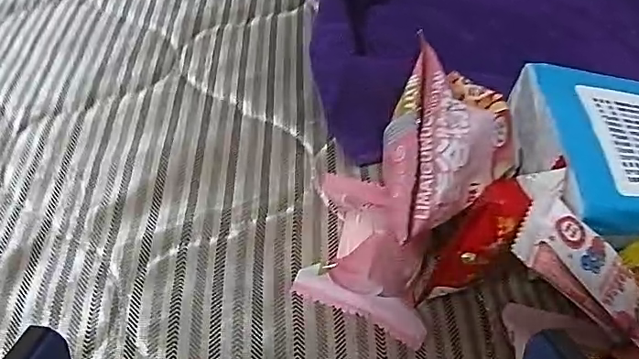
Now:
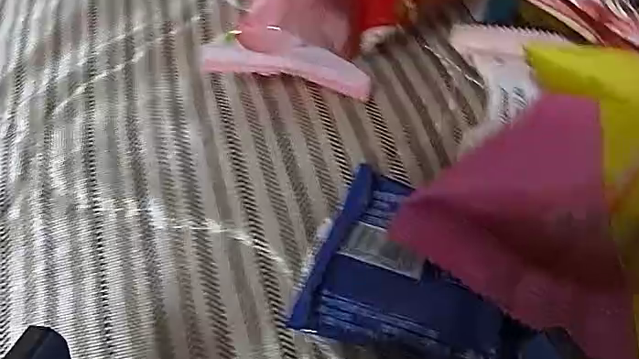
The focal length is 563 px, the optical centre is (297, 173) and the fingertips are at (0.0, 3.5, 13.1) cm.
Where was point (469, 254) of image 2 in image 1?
out of view
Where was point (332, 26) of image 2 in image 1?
[410, 268]
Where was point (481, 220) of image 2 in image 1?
out of view
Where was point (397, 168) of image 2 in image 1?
out of view
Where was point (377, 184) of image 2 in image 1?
out of view
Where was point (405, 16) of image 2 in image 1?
[473, 281]
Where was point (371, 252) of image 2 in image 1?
out of view
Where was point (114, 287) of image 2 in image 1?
out of view
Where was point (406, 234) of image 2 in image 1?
out of view
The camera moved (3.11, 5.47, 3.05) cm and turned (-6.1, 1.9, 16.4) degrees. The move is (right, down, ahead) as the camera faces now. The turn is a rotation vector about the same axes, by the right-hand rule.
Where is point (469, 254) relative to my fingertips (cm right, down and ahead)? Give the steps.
Same point in image 1: out of view, so can't triangulate
Depth by eye ≈ 13.9 cm
Right of the camera ≈ 4.4 cm
Down from the camera ≈ 2.1 cm
From the fingertips = (right, down, depth) - fingertips = (4.4, 2.1, 13.9) - (0.0, 3.5, 13.1) = (4.4, -1.4, 0.8) cm
Between the fingers? maybe
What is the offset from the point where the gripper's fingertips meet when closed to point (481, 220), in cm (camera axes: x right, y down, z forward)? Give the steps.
Same point in image 1: out of view, so can't triangulate
Depth by eye ≈ 13.7 cm
Right of the camera ≈ 4.7 cm
Down from the camera ≈ 1.2 cm
From the fingertips = (right, down, depth) - fingertips = (4.7, 1.2, 13.7) - (0.0, 3.5, 13.1) = (4.7, -2.3, 0.6) cm
Between the fingers? no
